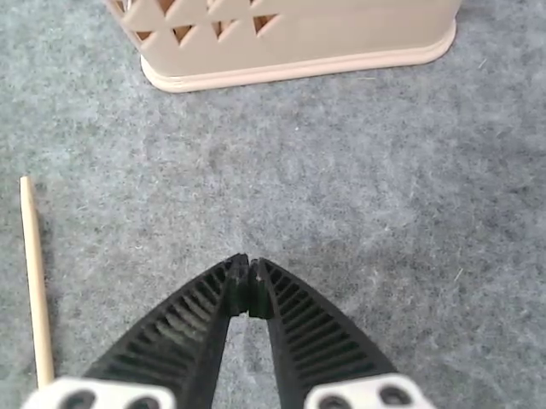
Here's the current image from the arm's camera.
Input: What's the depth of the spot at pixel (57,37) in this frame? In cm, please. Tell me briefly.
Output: 19.9 centimeters, roughly.
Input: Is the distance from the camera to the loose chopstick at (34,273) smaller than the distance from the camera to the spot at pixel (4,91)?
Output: yes
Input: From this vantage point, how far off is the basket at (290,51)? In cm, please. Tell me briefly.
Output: Approximately 16.6 centimeters.
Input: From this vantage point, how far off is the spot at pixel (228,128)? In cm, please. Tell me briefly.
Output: Depth: 17.6 centimeters.
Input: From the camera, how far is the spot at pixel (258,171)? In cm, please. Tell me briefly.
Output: I'd estimate 16.9 centimeters.
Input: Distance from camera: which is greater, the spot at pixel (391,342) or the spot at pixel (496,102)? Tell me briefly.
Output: The spot at pixel (496,102), by depth.
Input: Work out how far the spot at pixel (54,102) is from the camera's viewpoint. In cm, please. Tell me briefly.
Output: 18.7 centimeters, roughly.
